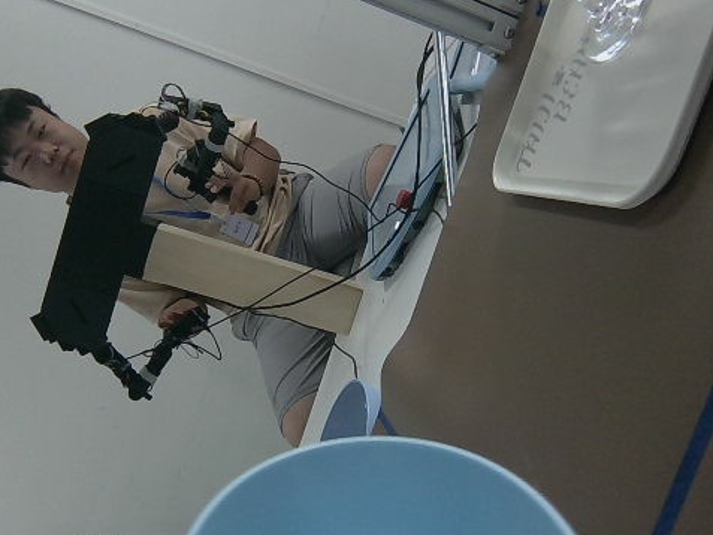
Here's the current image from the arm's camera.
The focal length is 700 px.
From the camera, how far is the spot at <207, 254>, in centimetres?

around 102.4 centimetres

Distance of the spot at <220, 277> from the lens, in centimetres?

around 103.3 centimetres

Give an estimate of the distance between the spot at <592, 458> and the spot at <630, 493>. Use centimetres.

around 3.3 centimetres

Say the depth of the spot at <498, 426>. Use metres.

around 0.435 metres

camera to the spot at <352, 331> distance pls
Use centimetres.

around 104.9 centimetres

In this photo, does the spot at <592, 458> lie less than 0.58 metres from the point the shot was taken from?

yes

